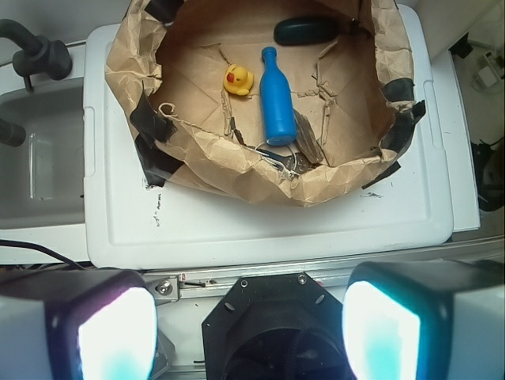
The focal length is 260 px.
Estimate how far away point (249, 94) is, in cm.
31.7
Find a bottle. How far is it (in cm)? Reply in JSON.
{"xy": [277, 98], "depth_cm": 29.1}
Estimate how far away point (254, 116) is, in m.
0.315
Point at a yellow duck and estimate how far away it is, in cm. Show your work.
Pixel: (238, 79)
Edges: (225, 75), (252, 86)
Span in the image = √((252 − 225)² + (86 − 75)²) = 29 px
True span ≈ 3.5 cm
Distance from the camera = focal length × true span / span in the image = 260 × 3.5 / 29 = 31.4 cm
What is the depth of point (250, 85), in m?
0.313
